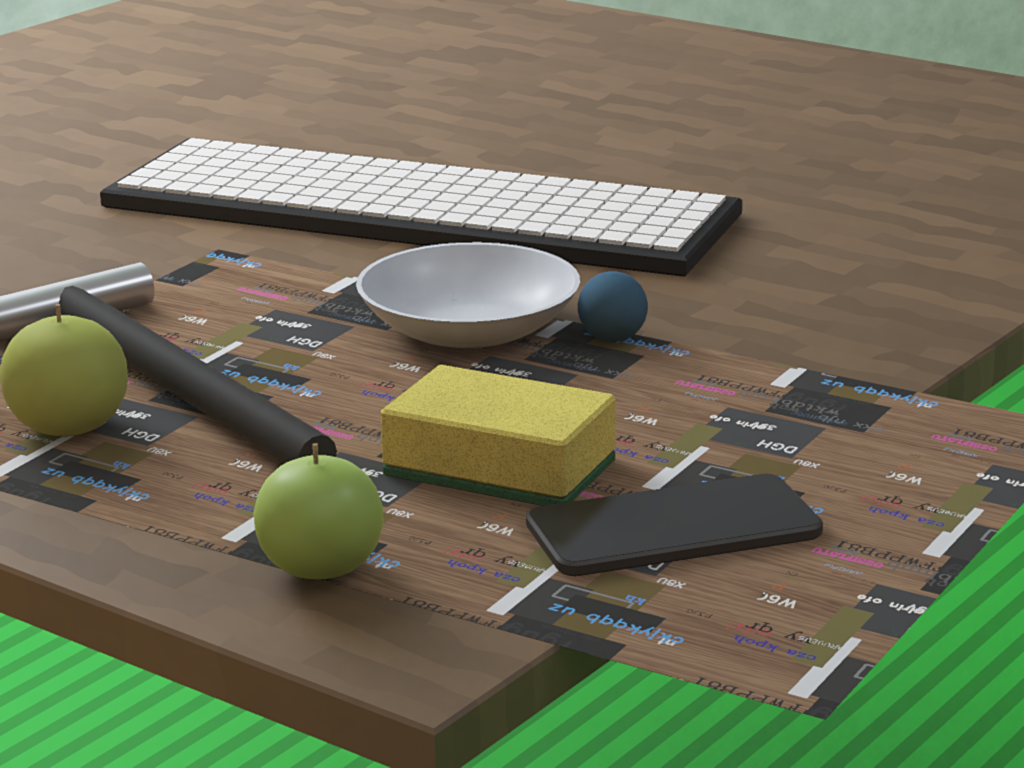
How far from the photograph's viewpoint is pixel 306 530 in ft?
3.871

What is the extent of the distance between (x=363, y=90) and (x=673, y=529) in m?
0.853

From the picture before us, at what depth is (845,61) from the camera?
2068 millimetres

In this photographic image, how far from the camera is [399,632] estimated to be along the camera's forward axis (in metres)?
1.163

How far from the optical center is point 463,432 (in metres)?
1.290

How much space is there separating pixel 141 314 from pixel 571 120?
495mm

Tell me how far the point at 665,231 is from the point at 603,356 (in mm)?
190

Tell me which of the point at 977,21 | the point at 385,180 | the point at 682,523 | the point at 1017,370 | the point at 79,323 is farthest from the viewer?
the point at 977,21

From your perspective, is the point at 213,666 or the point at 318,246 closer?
the point at 213,666

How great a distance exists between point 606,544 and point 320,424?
23.1 cm

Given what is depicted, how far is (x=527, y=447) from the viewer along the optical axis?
1276mm

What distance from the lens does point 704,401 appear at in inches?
55.51

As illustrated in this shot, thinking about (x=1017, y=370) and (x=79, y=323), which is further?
(x=1017, y=370)

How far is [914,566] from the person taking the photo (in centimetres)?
121.8

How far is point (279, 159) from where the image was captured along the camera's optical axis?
1.785 metres

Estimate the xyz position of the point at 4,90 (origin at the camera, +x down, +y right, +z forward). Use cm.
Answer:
(-24.2, -41.8, 202.1)

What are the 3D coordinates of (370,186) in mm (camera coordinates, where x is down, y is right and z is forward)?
(-139, -99, 1725)
